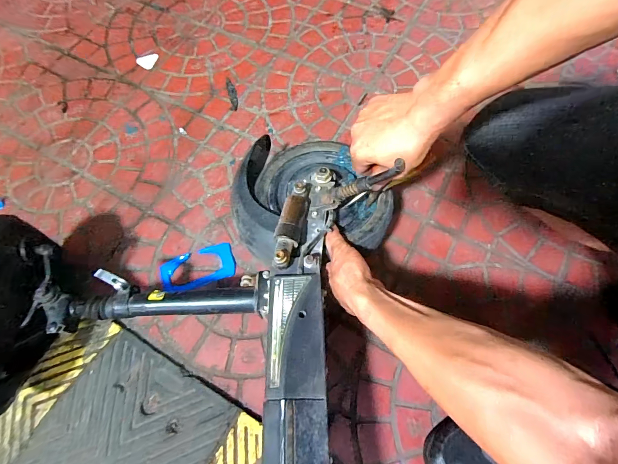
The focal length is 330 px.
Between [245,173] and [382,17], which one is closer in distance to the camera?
[245,173]

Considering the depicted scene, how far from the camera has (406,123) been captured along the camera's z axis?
0.376 metres

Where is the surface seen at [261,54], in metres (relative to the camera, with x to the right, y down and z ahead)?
(-0.120, -0.449, 0.846)

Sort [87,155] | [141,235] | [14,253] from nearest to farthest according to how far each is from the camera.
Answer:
[14,253] → [141,235] → [87,155]

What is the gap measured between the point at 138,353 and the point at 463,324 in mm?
511

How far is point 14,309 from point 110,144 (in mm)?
420

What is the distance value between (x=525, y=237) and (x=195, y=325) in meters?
0.633

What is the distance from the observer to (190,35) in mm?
877

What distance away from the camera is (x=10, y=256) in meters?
0.468

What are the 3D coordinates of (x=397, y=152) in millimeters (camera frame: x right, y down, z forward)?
(104, -94, 395)

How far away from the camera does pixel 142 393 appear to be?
53.1 centimetres

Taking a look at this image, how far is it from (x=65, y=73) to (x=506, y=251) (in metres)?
1.095

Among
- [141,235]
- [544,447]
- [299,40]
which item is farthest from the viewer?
[299,40]

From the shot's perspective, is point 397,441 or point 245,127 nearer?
point 397,441

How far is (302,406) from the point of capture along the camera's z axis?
0.346 meters

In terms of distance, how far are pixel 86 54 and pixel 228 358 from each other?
85.3cm

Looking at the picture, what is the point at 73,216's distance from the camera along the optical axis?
26.96 inches

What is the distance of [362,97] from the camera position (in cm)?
76.4

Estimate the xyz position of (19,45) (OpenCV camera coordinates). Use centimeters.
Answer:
(-77.2, -49.6, 89.3)

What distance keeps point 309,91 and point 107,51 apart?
54.4cm

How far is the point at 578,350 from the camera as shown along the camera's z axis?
21.11 inches

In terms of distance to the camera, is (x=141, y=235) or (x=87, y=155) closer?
(x=141, y=235)

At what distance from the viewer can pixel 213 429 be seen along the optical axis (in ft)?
1.674
